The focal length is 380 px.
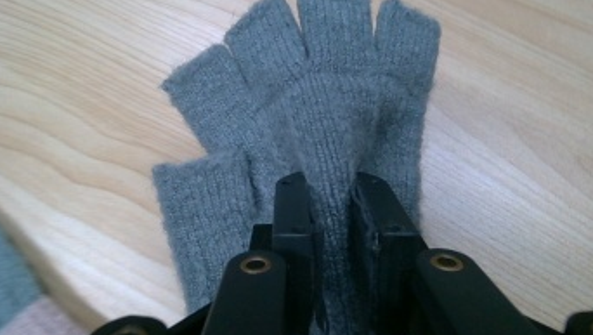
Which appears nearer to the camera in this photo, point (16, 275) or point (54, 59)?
point (16, 275)

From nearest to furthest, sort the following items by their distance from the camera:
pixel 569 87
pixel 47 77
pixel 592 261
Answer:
1. pixel 592 261
2. pixel 569 87
3. pixel 47 77

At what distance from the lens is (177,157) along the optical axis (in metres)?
0.19

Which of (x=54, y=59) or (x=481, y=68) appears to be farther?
(x=54, y=59)

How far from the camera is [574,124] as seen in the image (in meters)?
0.18

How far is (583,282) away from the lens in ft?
0.52

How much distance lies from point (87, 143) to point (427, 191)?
16.9 centimetres

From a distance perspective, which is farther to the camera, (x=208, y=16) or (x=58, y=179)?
(x=208, y=16)

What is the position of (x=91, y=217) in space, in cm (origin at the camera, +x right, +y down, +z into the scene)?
(-9.9, 2.4, 18.1)

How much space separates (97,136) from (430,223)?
16.9cm

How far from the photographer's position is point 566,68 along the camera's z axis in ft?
0.60

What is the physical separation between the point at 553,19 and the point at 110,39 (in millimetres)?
233

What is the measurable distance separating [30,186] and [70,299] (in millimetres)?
61

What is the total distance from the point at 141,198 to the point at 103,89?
65 mm

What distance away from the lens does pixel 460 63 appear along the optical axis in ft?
0.62

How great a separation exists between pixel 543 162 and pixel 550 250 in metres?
0.04

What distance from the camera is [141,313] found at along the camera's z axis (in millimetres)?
167

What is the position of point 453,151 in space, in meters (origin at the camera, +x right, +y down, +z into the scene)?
(0.074, -0.007, 0.177)

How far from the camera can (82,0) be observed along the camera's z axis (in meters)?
0.22

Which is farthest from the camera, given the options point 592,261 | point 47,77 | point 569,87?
point 47,77

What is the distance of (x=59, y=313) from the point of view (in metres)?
0.17

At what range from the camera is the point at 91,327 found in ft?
0.55

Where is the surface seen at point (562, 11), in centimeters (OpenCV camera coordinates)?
(13.4, -7.9, 19.0)
